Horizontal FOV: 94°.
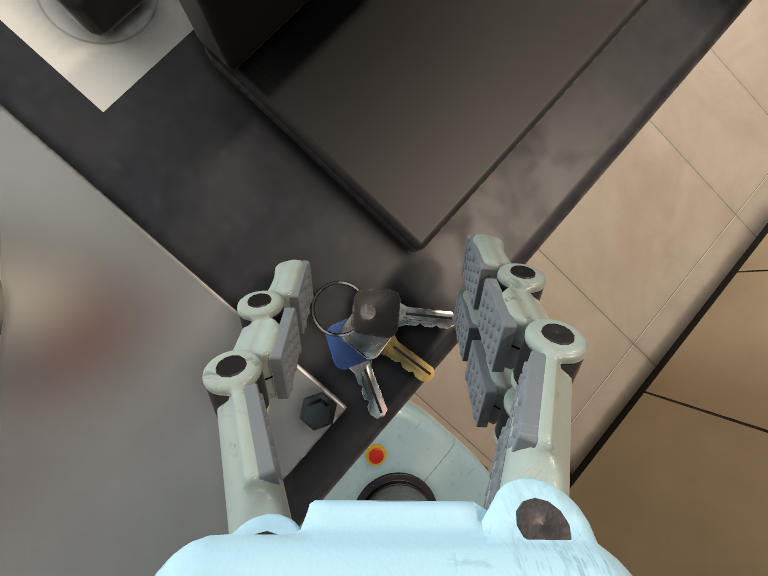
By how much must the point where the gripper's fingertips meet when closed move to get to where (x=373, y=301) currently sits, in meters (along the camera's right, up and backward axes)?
(-0.006, -0.005, -0.023)

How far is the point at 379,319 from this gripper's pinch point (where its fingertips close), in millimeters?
27

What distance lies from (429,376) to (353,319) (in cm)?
4.7

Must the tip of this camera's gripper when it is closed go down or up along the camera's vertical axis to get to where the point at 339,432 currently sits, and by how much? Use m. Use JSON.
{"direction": "down", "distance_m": 0.069}

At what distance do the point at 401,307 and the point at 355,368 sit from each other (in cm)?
3.7

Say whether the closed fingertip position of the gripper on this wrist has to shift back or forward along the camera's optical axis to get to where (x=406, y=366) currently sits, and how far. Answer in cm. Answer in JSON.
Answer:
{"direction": "forward", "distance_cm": 2.7}

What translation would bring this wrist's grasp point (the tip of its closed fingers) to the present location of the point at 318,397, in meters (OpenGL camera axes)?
(-0.031, -0.050, -0.020)

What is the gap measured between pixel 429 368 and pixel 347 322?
46mm

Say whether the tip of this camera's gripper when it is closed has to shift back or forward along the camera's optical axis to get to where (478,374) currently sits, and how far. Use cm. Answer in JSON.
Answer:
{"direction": "back", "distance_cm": 2.8}

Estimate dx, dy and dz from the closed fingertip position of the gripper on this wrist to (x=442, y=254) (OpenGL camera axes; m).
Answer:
(0.029, 0.018, -0.035)

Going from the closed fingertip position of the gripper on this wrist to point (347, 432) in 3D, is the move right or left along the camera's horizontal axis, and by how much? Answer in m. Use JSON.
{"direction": "left", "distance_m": 0.018}

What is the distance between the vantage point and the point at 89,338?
15.4cm

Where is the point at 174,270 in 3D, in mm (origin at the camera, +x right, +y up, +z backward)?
(-93, 8, -159)

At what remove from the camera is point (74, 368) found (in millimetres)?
153

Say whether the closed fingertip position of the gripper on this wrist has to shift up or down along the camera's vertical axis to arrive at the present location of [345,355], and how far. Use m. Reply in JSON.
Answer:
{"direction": "down", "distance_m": 0.031}

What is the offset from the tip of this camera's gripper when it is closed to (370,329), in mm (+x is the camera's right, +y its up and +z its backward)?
(-7, -19, -22)

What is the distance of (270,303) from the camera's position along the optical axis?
0.393ft

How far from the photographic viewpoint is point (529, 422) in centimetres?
6.9

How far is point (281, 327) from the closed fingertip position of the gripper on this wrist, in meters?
0.05

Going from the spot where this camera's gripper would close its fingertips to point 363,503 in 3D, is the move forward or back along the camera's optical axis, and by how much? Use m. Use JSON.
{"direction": "back", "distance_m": 0.088}
